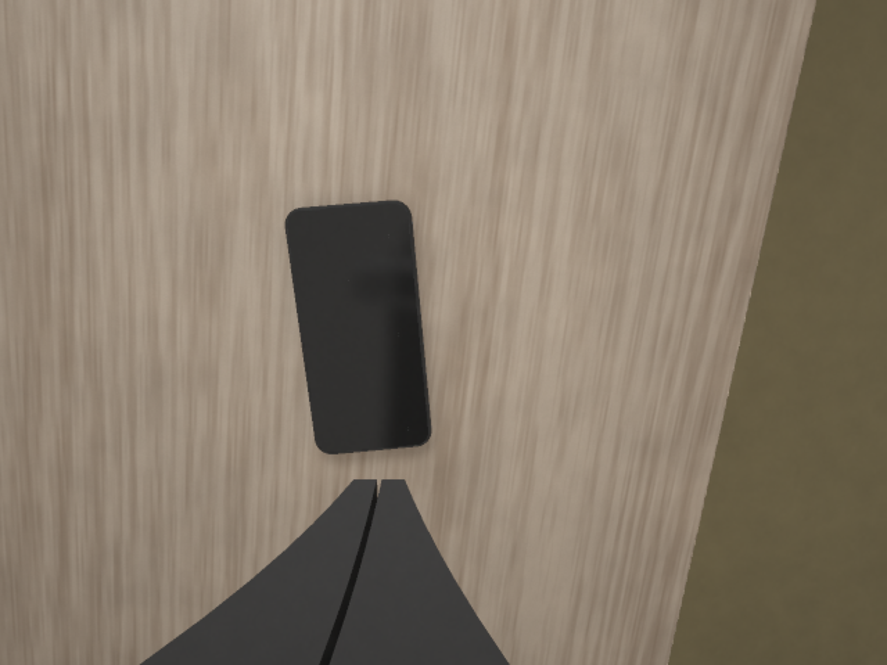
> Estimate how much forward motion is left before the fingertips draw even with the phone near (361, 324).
The phone near (361, 324): 19.1 centimetres.
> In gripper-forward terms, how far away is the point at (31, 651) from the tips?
Estimated 19.4 centimetres.
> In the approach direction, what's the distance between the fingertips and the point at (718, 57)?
Looks like 20.4 centimetres.
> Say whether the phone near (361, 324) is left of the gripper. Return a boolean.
True
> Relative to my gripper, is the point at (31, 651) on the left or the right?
Left, that's it.
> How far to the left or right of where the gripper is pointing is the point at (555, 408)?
Something like 8.5 centimetres right.
